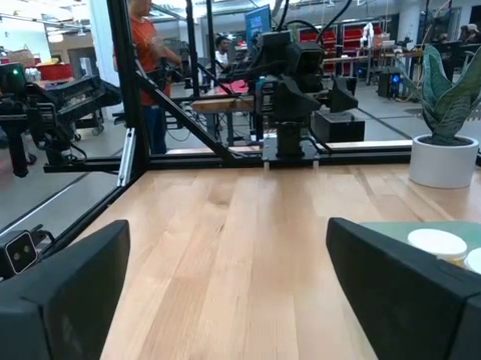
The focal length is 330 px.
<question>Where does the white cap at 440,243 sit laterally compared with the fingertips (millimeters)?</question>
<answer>My estimate is 206 mm to the right.</answer>
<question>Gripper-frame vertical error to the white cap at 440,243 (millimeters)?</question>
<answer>It's 102 mm down.</answer>
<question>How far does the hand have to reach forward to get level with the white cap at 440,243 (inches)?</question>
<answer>6.3 in or so.</answer>
